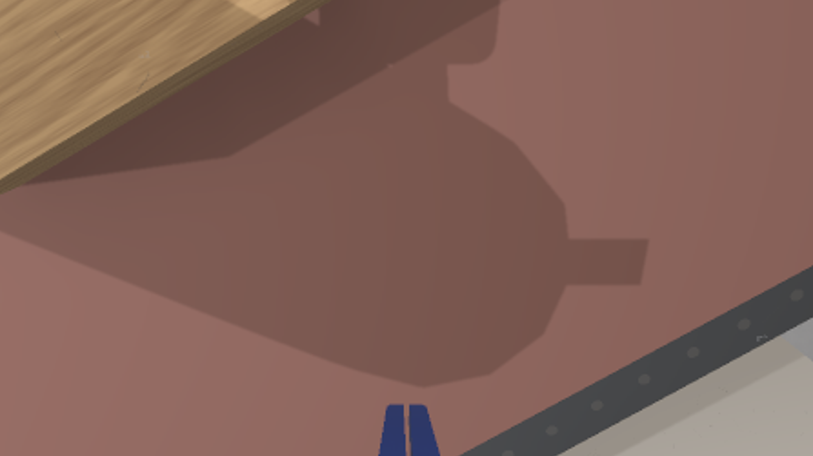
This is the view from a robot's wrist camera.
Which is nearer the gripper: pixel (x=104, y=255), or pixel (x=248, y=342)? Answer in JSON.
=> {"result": "pixel (x=248, y=342)"}
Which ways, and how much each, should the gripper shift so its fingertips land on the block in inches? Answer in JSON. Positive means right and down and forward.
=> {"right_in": -2.8, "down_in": -2.7, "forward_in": 1.6}
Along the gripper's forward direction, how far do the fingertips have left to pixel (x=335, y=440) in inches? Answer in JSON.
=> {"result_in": 3.5}
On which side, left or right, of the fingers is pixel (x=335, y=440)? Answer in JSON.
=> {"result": "left"}
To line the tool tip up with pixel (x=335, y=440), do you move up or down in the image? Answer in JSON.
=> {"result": "down"}
